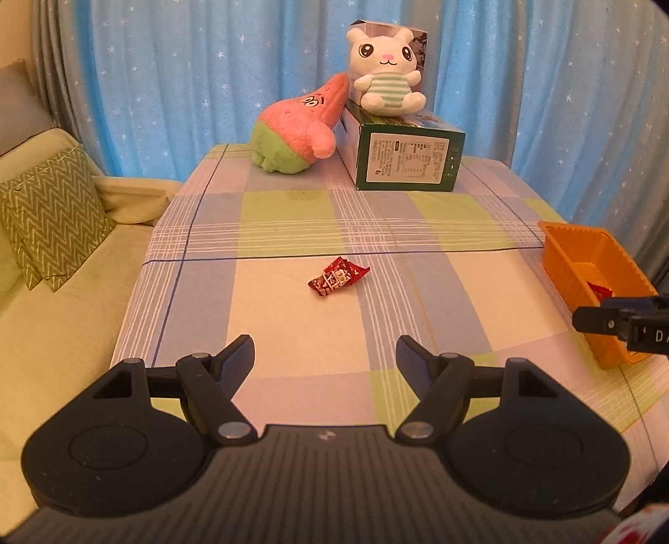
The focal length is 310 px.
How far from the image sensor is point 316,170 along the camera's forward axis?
2.028ft

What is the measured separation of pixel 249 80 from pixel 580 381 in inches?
39.52

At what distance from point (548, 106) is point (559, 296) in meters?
0.701

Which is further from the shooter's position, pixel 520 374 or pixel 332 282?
pixel 332 282

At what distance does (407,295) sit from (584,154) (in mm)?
917

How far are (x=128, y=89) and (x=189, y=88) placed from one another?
0.296 meters

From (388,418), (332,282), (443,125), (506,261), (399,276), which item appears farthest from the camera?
(443,125)

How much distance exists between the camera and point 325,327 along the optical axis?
33.7 centimetres

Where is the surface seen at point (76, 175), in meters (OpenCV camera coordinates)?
(-0.881, -0.314, 0.808)

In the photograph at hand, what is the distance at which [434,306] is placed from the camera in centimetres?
36.7

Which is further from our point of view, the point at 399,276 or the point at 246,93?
the point at 246,93

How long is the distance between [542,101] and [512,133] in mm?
188

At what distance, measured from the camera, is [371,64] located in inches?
18.33

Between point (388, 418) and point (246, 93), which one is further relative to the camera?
point (246, 93)

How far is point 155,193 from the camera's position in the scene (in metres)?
0.956

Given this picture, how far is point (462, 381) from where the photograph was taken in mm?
80

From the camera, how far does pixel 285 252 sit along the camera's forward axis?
42.4 centimetres

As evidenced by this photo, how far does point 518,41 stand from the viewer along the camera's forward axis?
0.532m

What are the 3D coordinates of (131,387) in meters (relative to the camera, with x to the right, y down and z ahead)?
(-0.054, 0.034, 0.070)

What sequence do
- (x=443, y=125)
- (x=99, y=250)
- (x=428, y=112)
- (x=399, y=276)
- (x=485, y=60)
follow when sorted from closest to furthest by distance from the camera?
(x=399, y=276), (x=443, y=125), (x=428, y=112), (x=485, y=60), (x=99, y=250)

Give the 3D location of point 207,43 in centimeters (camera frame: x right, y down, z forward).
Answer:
(-35.9, -66.9, 72.1)

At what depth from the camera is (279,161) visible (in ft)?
1.861

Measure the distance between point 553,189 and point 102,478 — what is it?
1154 millimetres
